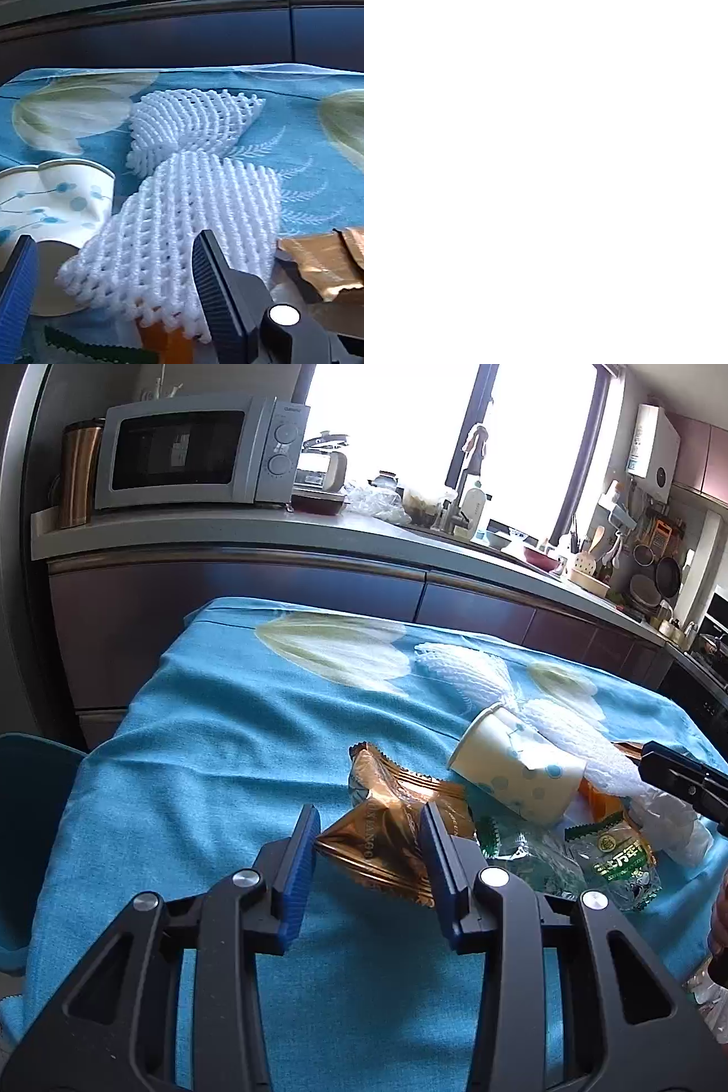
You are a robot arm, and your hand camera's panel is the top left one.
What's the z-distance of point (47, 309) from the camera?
0.184 metres.

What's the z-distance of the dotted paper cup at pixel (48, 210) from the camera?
0.190 metres.

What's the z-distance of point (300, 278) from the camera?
0.145 metres.

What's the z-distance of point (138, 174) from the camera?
0.266 metres.

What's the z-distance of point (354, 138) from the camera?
0.275 metres.

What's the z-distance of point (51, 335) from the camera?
0.168 metres.

